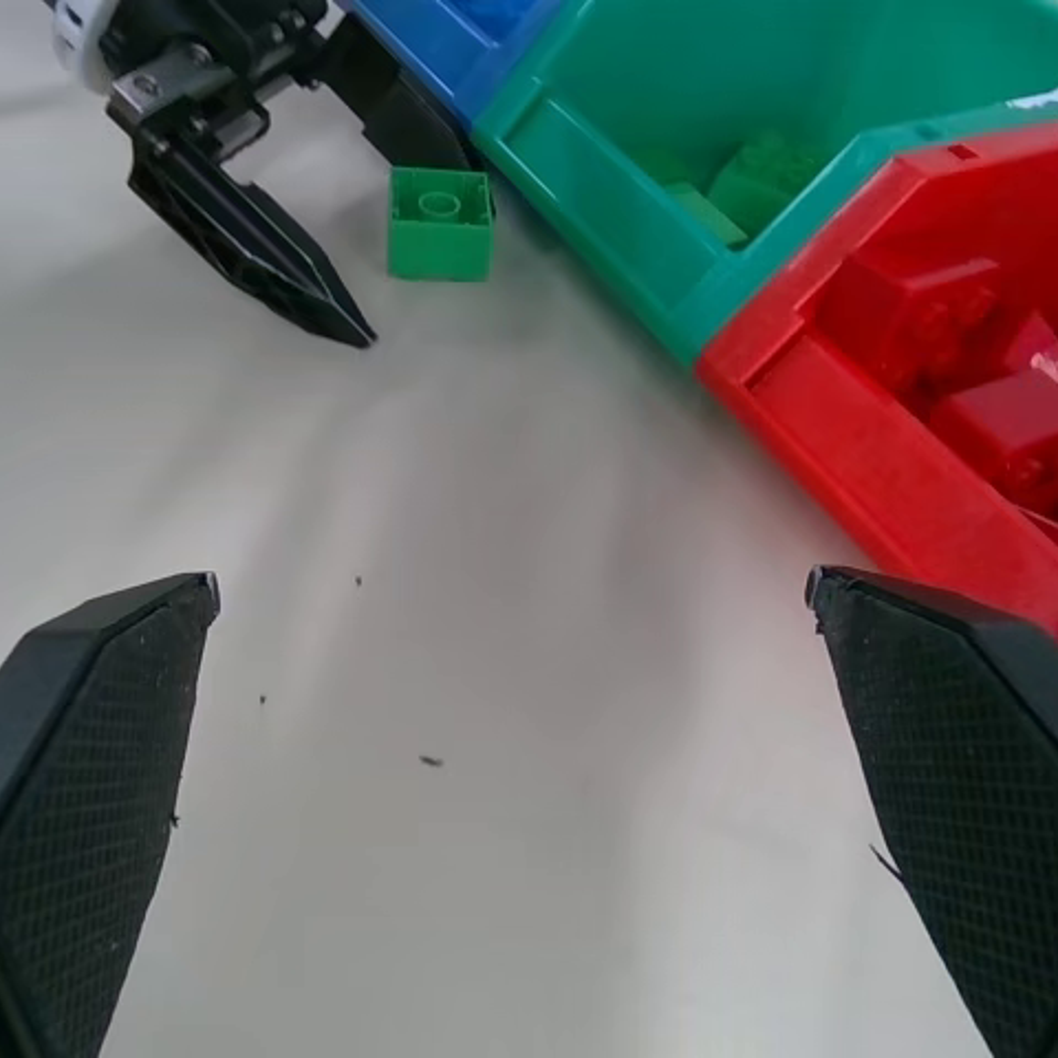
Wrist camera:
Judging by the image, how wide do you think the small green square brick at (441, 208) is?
1.2 inches
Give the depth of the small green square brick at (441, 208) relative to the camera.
10.2 inches
